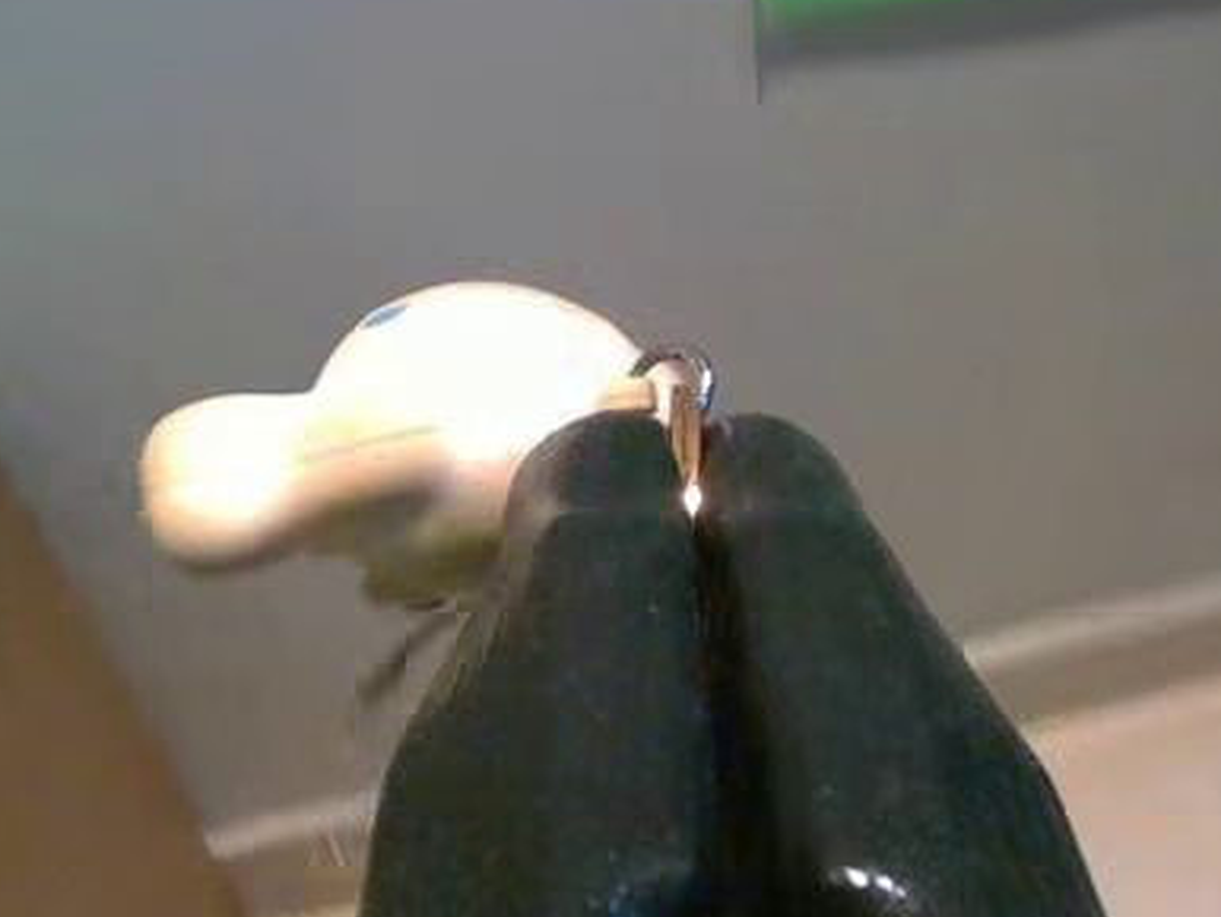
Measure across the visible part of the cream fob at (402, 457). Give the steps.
Real size ~ 4.2 cm
Endpoints: (188, 564), (631, 343)
Size in pixels = sqrt((631 - 188)**2 + (564 - 343)**2) = 495 px
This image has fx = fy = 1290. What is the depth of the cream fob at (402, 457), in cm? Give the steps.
Depth = focal length * real size / size in pixels = 1290 * 4.2 / 495 = 10.9 cm
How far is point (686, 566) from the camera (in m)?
0.075
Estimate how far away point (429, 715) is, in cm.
6.5
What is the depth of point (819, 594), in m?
0.068
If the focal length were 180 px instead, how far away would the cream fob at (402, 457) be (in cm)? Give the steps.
Depth = focal length * real size / size in pixels = 180 * 4.2 / 495 = 1.5 cm
